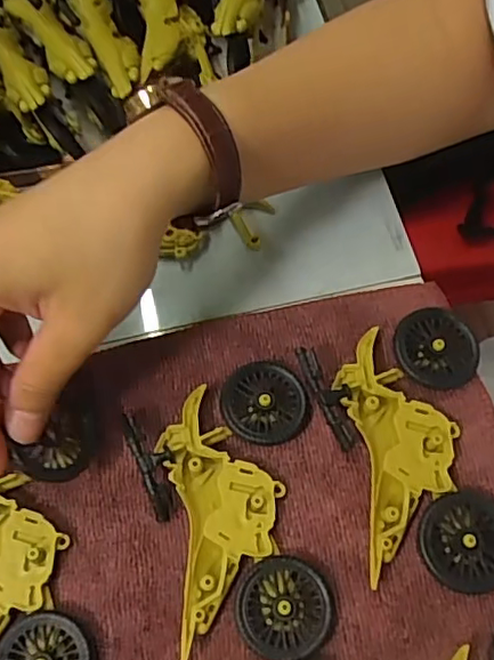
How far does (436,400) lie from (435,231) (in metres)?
0.442

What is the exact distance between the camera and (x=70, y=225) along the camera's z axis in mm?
212

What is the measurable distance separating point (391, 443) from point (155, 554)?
109mm

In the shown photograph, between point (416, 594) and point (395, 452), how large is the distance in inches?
2.20

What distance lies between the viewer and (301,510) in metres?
0.268

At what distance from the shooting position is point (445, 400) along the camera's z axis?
0.933 ft

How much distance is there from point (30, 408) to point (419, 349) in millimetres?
168

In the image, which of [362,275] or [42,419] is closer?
[42,419]

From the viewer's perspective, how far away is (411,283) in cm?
32.2

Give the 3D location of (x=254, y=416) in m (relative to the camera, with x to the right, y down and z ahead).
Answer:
(0.004, 0.038, 0.283)

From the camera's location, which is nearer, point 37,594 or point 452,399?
point 37,594

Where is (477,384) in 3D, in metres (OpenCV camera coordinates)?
(0.102, 0.024, 0.287)

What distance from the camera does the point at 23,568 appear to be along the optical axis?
257 millimetres

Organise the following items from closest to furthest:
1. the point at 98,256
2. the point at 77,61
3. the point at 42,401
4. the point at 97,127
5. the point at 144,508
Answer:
1. the point at 98,256
2. the point at 42,401
3. the point at 144,508
4. the point at 77,61
5. the point at 97,127

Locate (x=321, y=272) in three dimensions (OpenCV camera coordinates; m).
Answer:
(0.037, -0.029, 0.326)

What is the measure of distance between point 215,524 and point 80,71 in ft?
0.727

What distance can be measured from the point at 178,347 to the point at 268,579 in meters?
0.112

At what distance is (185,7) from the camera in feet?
1.218

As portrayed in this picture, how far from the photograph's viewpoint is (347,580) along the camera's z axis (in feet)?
0.836

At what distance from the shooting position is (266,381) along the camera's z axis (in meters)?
0.289

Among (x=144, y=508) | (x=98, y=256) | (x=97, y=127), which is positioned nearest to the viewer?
(x=98, y=256)

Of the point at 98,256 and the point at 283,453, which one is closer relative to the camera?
the point at 98,256

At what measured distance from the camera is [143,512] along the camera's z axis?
27.4cm
